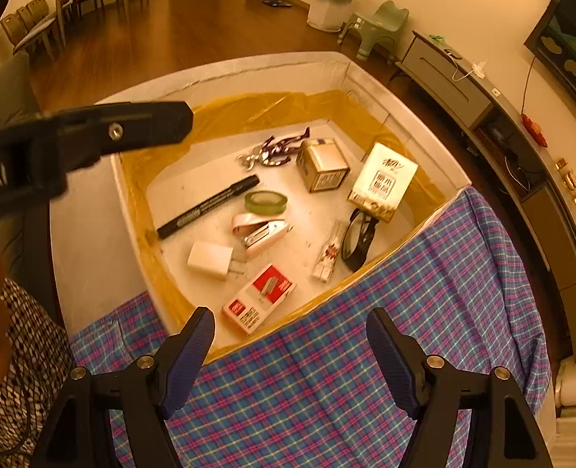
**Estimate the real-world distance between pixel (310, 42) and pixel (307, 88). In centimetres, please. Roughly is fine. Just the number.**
174

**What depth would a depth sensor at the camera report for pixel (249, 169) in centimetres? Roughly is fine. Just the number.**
31

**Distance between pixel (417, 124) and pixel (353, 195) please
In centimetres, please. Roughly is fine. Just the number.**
12

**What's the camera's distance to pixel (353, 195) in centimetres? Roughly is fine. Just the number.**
26

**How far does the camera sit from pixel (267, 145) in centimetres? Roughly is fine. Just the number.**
32

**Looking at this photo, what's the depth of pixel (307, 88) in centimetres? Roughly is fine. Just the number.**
29

